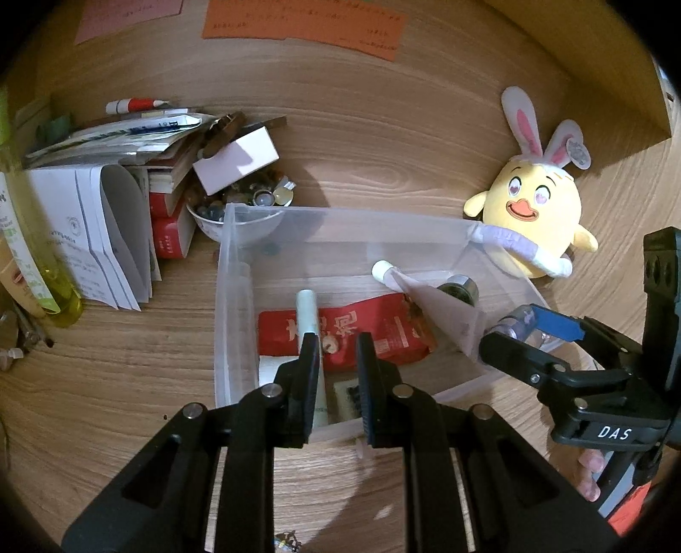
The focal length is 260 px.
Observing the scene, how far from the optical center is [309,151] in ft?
0.918

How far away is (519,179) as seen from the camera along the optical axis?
276mm

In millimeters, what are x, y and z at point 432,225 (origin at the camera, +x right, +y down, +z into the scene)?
(92, -49, 245)

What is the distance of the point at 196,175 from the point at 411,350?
0.244m

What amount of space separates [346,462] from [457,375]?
4.82 inches

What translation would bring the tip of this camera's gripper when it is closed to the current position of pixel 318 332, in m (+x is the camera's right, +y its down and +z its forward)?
(-0.015, 0.007, 0.055)

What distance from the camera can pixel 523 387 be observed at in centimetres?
20.1

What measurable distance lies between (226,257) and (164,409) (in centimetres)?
11.7

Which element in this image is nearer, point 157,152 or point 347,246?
point 157,152

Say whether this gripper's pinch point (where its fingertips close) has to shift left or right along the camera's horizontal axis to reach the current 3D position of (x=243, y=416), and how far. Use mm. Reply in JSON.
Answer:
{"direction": "left", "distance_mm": 27}

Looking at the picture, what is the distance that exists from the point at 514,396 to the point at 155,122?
38.5 centimetres

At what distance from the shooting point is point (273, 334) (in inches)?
7.43

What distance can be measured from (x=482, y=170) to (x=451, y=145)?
81 mm

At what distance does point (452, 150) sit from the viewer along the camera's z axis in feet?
1.026

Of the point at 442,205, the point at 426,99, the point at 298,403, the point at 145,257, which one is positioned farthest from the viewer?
the point at 442,205

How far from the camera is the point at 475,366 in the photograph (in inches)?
8.35

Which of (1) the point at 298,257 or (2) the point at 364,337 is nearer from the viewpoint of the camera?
(2) the point at 364,337

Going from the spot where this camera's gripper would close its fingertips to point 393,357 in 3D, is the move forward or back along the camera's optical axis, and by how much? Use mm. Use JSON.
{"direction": "forward", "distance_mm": 50}

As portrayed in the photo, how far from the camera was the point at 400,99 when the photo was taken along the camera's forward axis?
0.252 metres

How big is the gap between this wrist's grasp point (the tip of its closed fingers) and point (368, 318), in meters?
0.073

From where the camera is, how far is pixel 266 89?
0.707ft

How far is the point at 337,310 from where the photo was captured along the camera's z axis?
212mm

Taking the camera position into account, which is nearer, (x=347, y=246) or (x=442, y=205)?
(x=347, y=246)

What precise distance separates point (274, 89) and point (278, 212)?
0.492 feet

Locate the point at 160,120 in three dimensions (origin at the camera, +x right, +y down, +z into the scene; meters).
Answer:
(-0.130, -0.111, 0.130)

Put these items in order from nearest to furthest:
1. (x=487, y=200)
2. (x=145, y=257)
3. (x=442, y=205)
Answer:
1. (x=145, y=257)
2. (x=487, y=200)
3. (x=442, y=205)

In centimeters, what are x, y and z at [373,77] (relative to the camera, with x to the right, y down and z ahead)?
(3.8, -21.9, 22.8)
